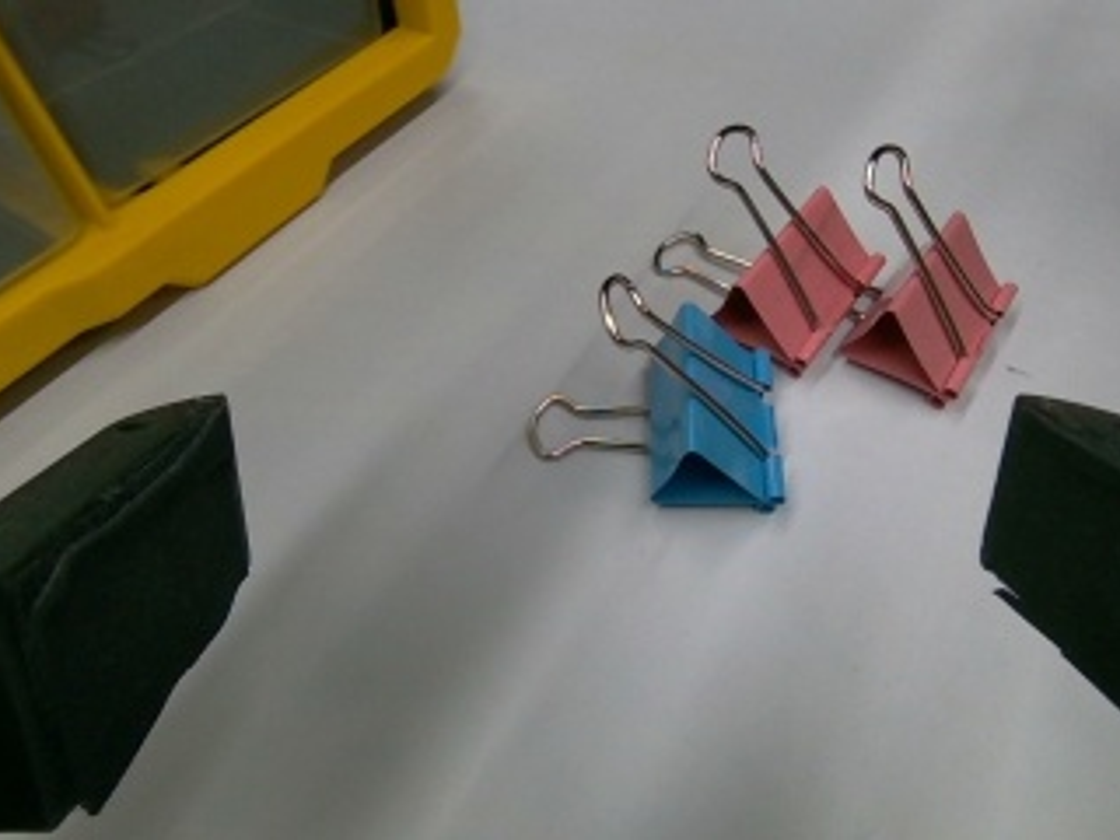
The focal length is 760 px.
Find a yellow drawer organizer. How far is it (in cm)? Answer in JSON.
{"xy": [75, 145], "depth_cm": 18.4}
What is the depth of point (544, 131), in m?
0.257
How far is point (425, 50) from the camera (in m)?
0.251
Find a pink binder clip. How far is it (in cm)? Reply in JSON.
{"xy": [922, 334], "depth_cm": 17.2}
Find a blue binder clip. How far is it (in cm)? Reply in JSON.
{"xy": [715, 446], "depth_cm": 15.4}
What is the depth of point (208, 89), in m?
0.208
